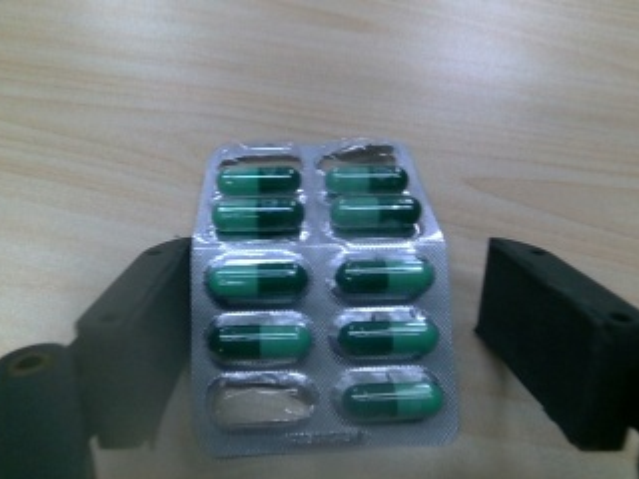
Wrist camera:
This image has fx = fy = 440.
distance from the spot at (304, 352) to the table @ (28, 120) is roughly 12 centimetres
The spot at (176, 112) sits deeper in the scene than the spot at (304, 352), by 5 centimetres.
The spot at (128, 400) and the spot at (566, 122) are 14 centimetres apart.
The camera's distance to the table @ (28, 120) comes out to 13 centimetres.
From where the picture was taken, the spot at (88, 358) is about 6 centimetres away.
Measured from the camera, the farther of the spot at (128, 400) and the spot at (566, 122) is the spot at (566, 122).
